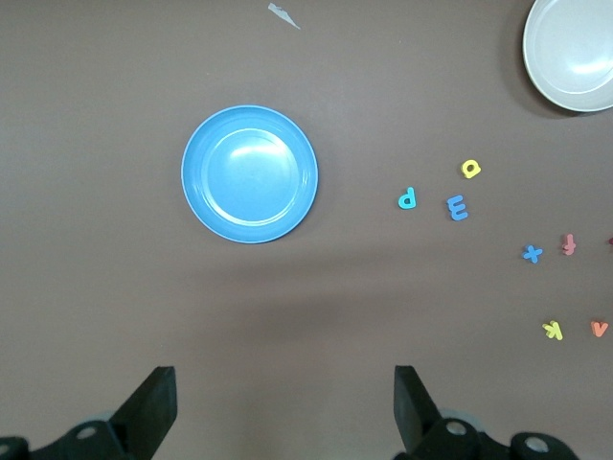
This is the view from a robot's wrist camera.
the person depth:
not in this picture
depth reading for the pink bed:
not visible
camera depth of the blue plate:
55.6 centimeters
